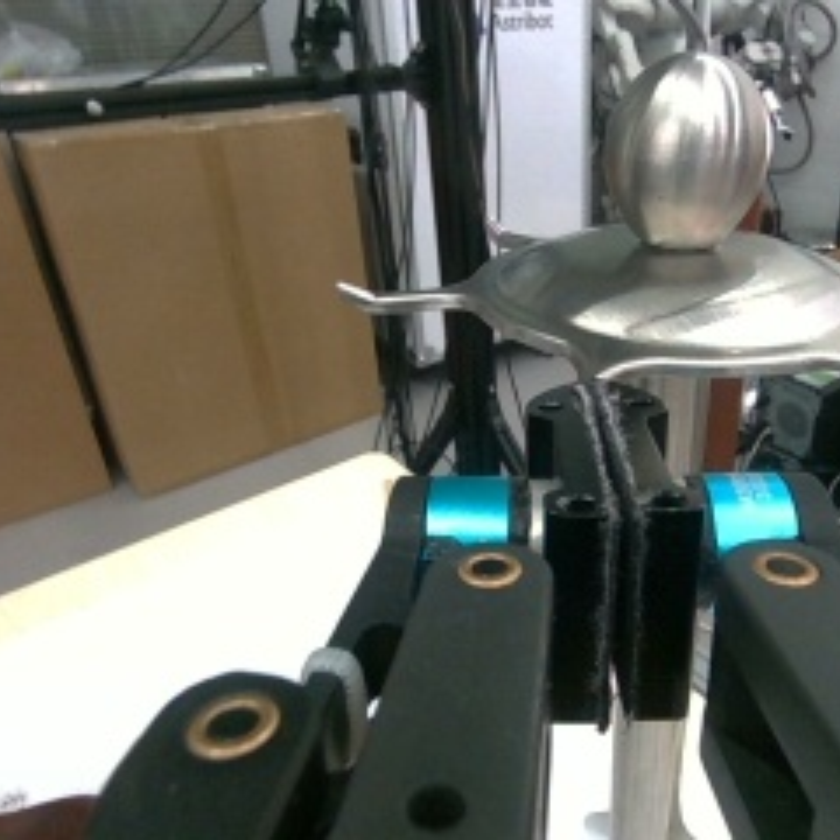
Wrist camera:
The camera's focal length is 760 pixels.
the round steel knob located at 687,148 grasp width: 0.031 m
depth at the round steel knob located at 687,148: 0.138 m
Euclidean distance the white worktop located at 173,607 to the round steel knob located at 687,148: 0.648 m
